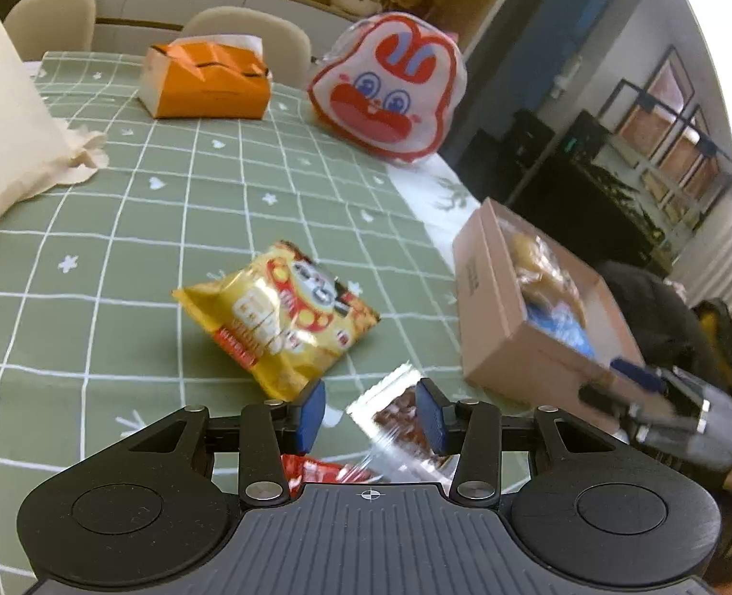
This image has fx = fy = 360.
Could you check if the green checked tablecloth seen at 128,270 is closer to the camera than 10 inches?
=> Yes
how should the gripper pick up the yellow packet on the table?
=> Pinch it gently by a crimped end or edge so the contents don't get crushed.
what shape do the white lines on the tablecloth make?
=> a grid of squares
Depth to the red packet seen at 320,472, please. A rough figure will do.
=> ~6 inches
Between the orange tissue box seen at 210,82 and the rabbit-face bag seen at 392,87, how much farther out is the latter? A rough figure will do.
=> ~4 inches
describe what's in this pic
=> A gripper's view of a table with a green and white grid cloth, holding several snack packets, an open box with packets in it, an orange package and a cartoon-face item, with chairs behind.
